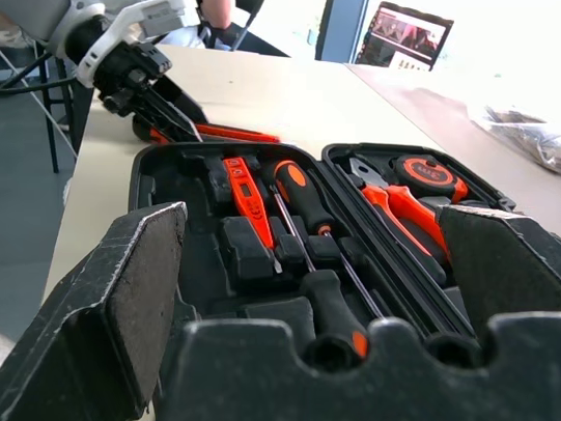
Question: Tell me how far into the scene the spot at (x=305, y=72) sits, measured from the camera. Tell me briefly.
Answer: Roughly 63.0 centimetres.

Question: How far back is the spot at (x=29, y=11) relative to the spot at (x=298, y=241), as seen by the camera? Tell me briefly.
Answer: 6.6 centimetres behind.

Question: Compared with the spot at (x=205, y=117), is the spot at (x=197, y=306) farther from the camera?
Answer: nope

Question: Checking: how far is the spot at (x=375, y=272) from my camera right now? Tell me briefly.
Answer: Approximately 24.0 centimetres.

